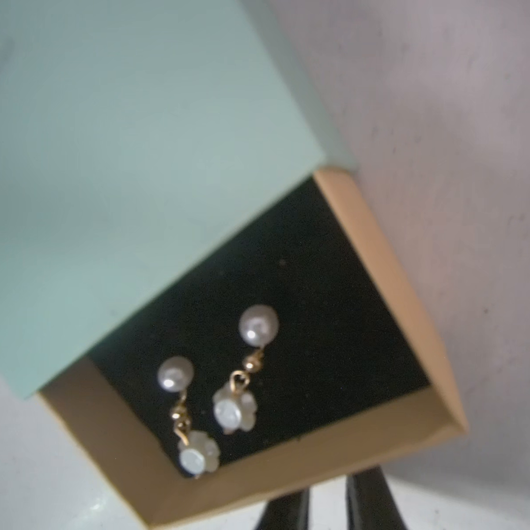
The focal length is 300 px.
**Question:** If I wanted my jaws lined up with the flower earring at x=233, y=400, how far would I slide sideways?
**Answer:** Left: 0.023 m.

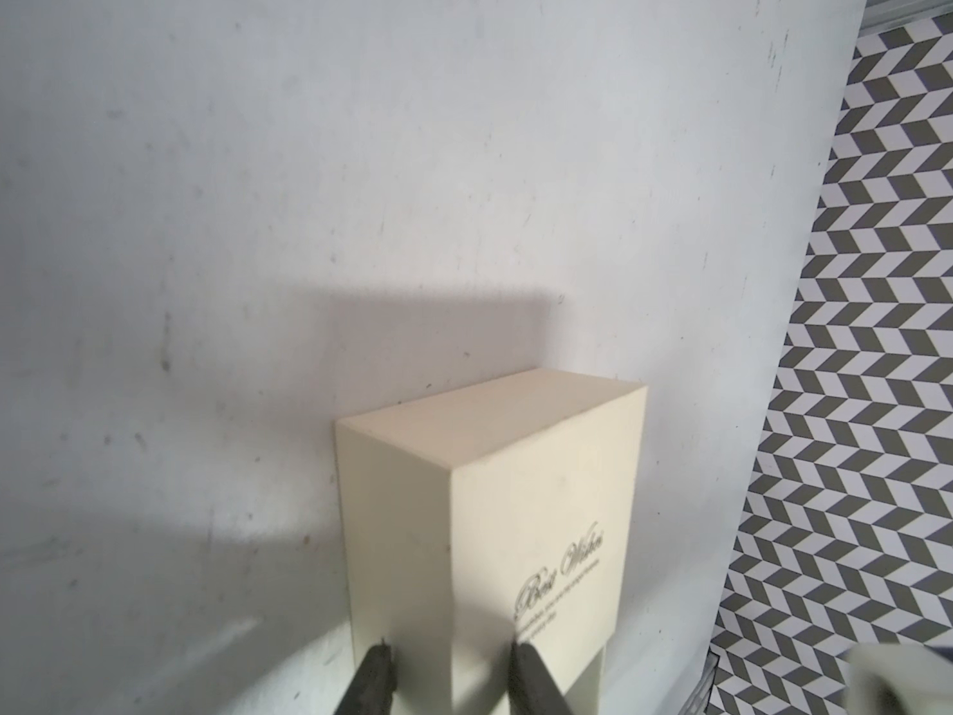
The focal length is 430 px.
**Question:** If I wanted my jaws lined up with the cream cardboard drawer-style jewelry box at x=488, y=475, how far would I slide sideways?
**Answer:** Right: 0.012 m.

